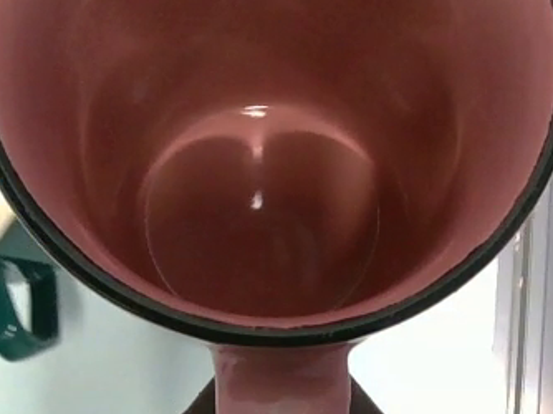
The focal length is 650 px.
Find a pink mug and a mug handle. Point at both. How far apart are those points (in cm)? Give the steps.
Pink mug: pixel (272, 116), depth ≈ 15.7 cm
Mug handle: pixel (7, 335), depth ≈ 23.8 cm
Difference across the image ≈ 11.5 cm
Depth difference = 23.8 - 15.7 = 8.1 cm
Straight-line distance = √(difference across the image² + depth difference²) = √(11.5² + 8.1²) = 14.1 cm
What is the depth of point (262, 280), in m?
0.157
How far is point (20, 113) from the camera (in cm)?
9.4
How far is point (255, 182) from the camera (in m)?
0.158
